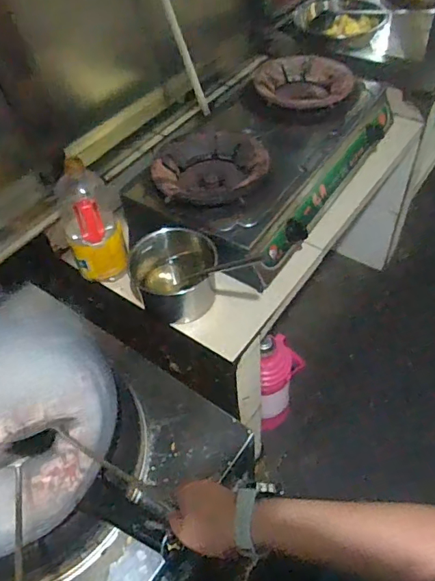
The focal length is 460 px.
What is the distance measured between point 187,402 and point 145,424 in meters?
0.08

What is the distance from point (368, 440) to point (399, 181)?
839 mm

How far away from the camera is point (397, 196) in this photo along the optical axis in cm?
159.0

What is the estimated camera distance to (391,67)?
143.5cm

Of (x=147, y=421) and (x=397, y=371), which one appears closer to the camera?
(x=147, y=421)

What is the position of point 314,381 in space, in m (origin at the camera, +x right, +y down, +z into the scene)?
(0.343, 0.321, 1.636)

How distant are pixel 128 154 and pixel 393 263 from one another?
1.08 meters

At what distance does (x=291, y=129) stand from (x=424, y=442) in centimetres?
99.5

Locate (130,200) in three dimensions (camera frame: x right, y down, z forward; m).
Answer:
(-0.195, -0.201, 1.039)

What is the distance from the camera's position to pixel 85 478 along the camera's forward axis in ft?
2.16

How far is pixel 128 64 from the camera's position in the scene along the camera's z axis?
1.17 metres

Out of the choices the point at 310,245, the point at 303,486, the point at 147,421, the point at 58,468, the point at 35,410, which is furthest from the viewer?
the point at 303,486

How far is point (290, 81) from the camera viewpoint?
49.27 inches

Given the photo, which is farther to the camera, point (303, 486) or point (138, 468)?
point (303, 486)

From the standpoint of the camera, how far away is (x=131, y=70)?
1180 mm

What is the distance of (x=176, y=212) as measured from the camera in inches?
40.02

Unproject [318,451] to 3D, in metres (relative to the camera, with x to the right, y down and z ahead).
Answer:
(0.340, 0.541, 1.568)

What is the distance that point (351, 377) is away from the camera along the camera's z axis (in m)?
1.58

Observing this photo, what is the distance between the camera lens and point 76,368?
0.75 meters

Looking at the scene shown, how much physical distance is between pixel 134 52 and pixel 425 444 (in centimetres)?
136.4

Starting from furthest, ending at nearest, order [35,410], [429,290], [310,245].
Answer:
[429,290], [310,245], [35,410]

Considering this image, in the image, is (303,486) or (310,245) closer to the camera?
(310,245)

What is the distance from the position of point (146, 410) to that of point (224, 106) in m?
0.87
